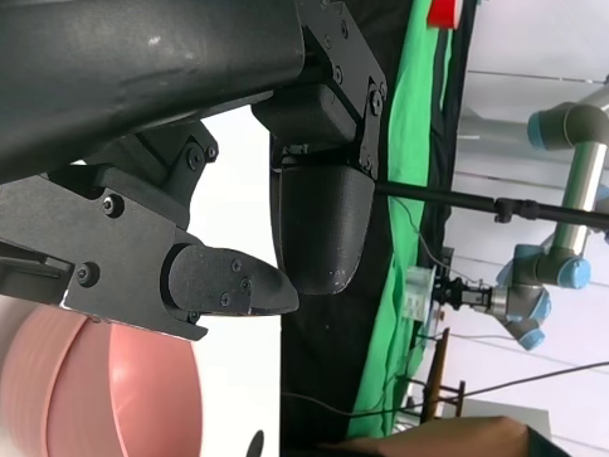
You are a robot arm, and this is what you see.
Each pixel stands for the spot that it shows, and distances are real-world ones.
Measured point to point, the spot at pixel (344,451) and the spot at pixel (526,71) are 4.7 feet apart.
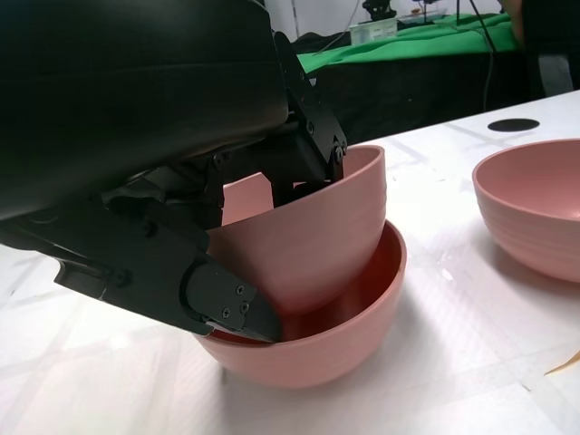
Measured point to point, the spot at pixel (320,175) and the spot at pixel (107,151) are 0.3 feet apart.
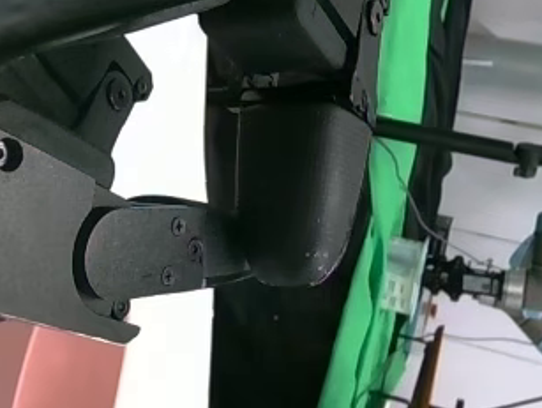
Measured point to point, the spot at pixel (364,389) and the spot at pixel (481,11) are 3.8 feet apart.
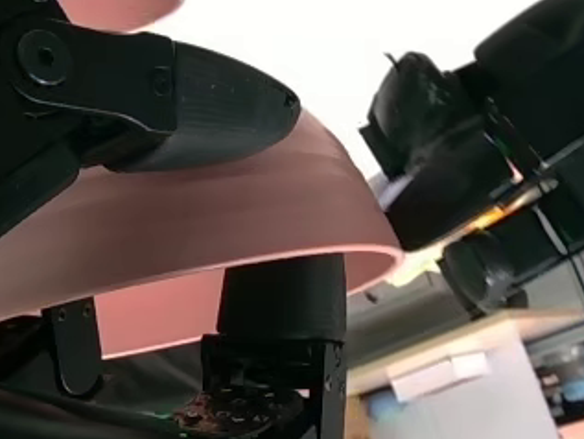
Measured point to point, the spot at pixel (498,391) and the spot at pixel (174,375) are 4.3 feet apart.
